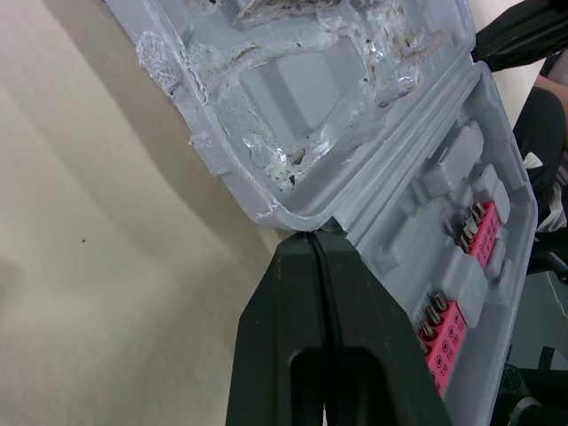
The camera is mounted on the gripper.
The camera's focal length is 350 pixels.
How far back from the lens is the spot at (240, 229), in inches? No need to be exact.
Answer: Estimated at 4in.
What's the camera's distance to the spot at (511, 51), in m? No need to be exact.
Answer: It's about 0.20m away.
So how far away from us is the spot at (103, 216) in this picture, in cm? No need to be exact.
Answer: 9cm from the camera.
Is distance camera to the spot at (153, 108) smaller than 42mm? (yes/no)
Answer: No
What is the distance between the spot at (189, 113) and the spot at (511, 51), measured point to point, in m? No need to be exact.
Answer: It's about 0.21m.
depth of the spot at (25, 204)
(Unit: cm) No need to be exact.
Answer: 8cm or so.
